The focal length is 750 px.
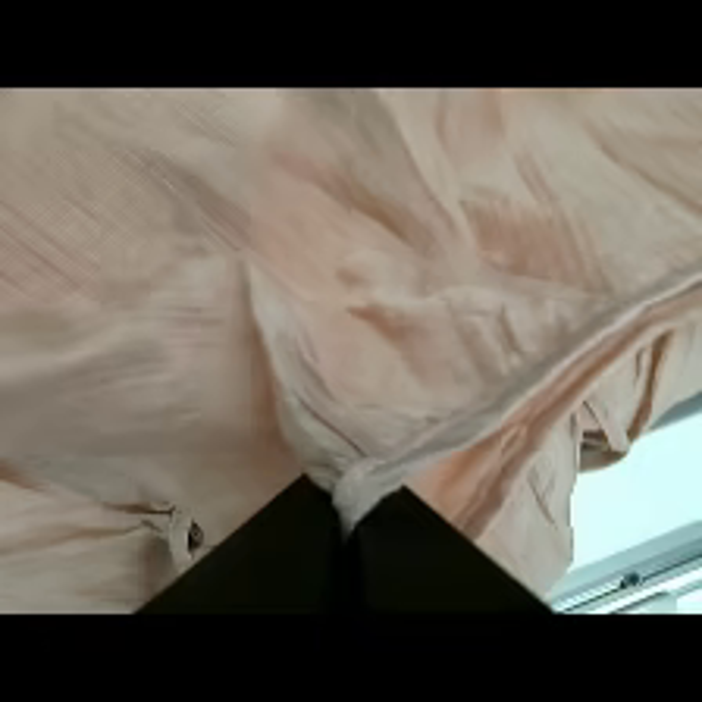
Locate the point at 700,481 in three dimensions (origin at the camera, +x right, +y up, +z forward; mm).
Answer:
(184, -58, 371)

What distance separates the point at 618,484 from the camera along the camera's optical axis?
363mm

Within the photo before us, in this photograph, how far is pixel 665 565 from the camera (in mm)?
380

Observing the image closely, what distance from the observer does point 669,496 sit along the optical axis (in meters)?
0.371

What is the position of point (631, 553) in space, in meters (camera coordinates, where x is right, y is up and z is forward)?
(0.153, -0.096, 0.380)

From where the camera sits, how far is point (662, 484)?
367 mm

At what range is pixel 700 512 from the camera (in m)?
0.381

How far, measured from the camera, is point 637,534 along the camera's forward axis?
0.376 m

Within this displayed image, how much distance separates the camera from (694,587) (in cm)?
37.8

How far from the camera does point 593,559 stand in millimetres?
377

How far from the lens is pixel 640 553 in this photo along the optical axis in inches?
14.93
